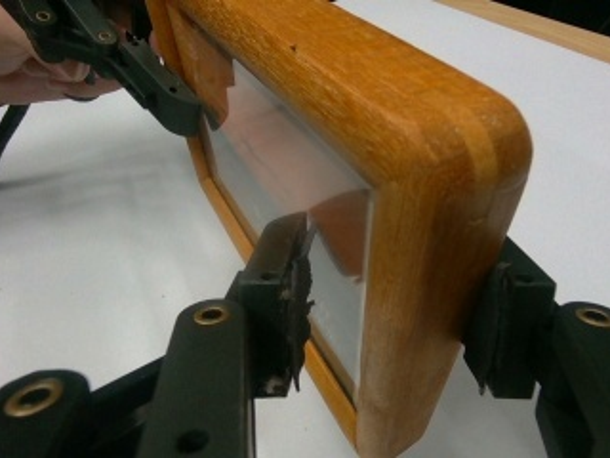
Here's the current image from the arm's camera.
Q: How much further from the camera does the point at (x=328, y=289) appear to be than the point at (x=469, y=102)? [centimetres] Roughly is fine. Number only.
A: 5
